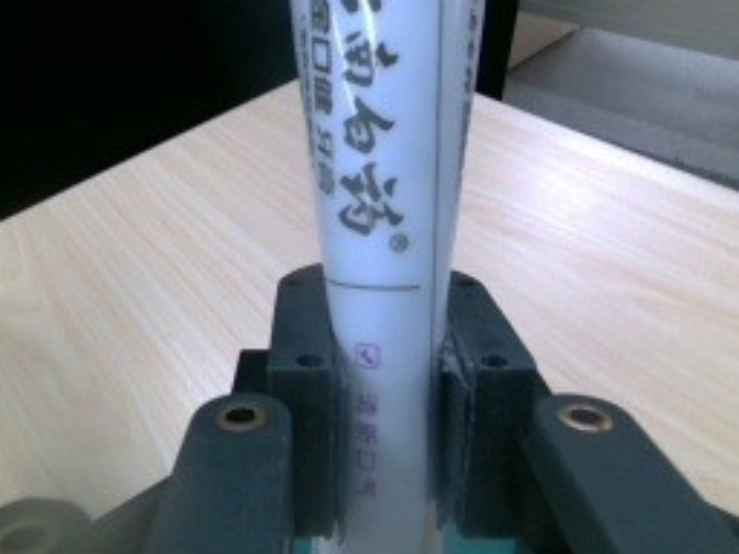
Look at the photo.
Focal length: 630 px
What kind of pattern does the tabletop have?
The tabletop has a light wood-grain pattern with fine streaks.

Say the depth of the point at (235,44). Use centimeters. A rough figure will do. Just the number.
80

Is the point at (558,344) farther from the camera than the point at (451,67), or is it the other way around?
point at (558,344)

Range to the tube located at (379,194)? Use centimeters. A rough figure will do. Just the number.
7

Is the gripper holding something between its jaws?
Yes, the gripper's jaws are closed around an object.

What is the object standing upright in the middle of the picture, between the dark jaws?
A white toothpaste tube

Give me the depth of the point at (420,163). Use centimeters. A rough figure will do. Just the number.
7

